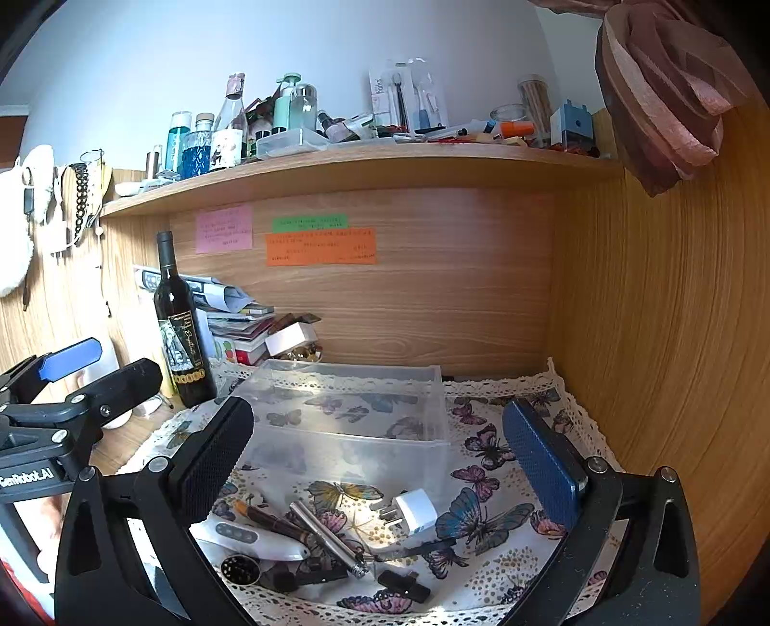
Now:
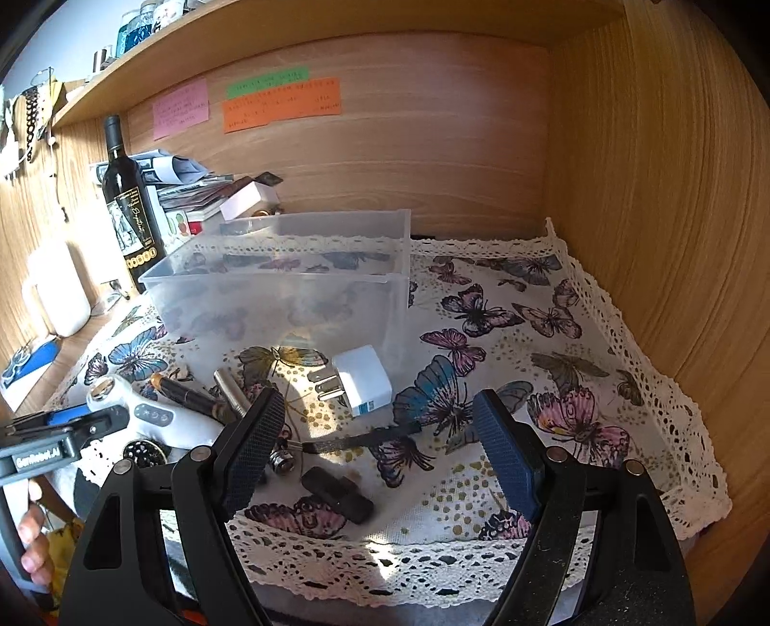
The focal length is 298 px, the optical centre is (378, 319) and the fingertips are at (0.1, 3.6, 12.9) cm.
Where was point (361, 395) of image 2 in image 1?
[417, 522]
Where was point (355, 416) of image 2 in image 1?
[409, 535]
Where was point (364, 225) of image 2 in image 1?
[399, 377]
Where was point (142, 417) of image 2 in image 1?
[225, 534]
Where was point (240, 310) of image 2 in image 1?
[297, 447]
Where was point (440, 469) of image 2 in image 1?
[473, 565]
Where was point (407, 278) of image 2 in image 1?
[448, 442]
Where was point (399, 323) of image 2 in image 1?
[436, 468]
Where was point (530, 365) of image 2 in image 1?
[532, 491]
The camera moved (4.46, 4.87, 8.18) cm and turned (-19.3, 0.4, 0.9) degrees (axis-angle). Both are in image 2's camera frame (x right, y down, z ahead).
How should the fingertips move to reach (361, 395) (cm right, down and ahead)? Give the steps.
Match in image 1: (417, 522)
Lens distortion: too large to triangulate
Estimated depth ≈ 17.6 cm
Right of the camera = (x - centre x) × depth / focal length = (361 - 378) × 17.6 / 298 = -1.0 cm
Down from the camera = (y - centre y) × depth / focal length = (395 - 319) × 17.6 / 298 = 4.5 cm
Offset = (right, down, depth) - fingertips = (-1.0, 4.5, 17.6) - (0.1, 3.6, 12.9) = (-1.1, 0.9, 4.7) cm
Would closing now pinch that exact spot? no
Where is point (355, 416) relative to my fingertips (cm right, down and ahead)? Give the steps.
Match in image 1: (409, 535)
Lens distortion: too large to triangulate
Estimated depth ≈ 19.0 cm
Right of the camera ≈ -1.5 cm
Down from the camera ≈ 6.4 cm
Offset = (right, down, depth) - fingertips = (-1.5, 6.4, 19.0) - (0.1, 3.6, 12.9) = (-1.6, 2.8, 6.1) cm
Would closing now pinch that exact spot? no
